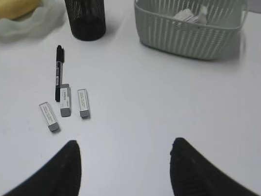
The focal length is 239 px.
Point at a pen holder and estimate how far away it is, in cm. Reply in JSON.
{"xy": [86, 20], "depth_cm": 46.9}
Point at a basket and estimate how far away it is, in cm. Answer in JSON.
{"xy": [188, 34], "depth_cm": 43.2}
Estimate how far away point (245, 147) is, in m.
0.379
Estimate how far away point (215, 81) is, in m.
0.453
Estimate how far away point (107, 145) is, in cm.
37.3
